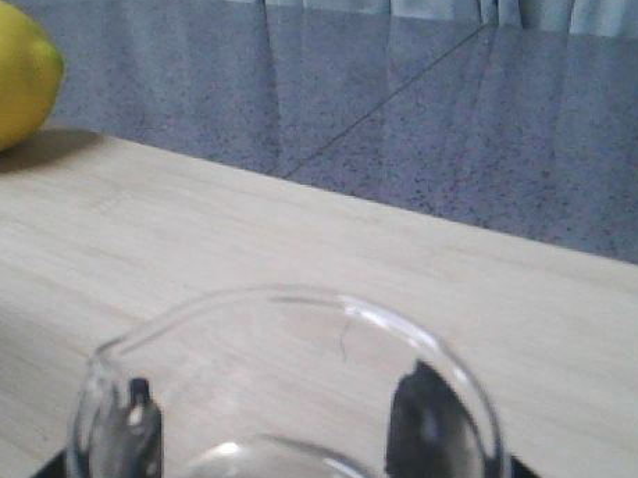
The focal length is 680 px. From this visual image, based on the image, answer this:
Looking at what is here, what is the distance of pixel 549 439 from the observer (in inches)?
6.15

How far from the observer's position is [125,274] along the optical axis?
0.217 m

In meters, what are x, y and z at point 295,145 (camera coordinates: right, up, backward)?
(-0.012, 0.048, -0.349)

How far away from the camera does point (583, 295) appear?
20.3 cm

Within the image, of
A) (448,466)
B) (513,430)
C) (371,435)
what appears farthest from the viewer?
(513,430)

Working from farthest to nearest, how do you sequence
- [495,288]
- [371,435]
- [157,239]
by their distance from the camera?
[157,239]
[495,288]
[371,435]

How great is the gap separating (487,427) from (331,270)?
0.357 ft

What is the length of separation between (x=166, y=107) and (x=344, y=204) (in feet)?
0.628

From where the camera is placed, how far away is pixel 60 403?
0.166 metres

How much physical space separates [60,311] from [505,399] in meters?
0.127

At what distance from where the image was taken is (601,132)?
1.161ft

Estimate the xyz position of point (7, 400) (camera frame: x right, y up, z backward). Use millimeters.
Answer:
(-78, -41, -168)

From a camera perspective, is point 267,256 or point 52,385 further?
point 267,256

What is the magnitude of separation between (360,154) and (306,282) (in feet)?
0.459

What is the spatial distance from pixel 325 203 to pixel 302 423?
15.7cm

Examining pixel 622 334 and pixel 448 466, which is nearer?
pixel 448 466

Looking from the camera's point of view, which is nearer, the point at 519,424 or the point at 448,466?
the point at 448,466

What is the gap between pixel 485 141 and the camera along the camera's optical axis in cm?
34.9

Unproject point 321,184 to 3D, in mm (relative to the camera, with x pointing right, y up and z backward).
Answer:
(1, 25, -312)

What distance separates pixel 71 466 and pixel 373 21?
52.9cm

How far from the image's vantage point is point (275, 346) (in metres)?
0.105

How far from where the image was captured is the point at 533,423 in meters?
0.160

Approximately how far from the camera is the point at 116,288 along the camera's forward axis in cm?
21.0
